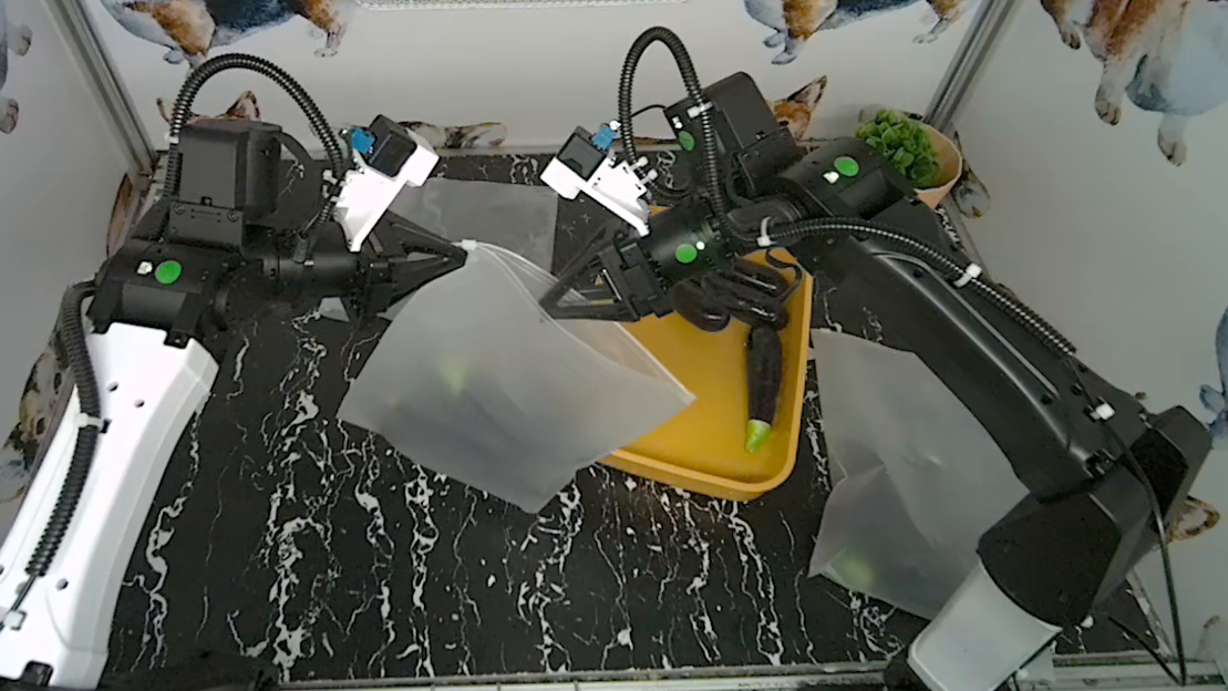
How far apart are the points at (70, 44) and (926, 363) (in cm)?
104.6
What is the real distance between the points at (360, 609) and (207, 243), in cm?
47.9
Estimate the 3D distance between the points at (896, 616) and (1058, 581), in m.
0.409
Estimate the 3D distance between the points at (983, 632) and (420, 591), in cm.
50.7
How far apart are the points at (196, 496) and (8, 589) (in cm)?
53.4
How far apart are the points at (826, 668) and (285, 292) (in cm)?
64.5
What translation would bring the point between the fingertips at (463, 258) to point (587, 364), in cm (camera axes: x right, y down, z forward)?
9.9, 8.4, -1.2
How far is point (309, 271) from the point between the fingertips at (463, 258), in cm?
13.5
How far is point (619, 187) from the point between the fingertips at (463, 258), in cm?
13.8
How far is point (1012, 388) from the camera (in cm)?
46.3
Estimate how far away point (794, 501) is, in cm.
89.8
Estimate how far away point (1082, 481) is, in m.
0.441
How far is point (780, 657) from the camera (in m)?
0.800
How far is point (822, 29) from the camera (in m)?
1.138
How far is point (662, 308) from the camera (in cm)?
60.5
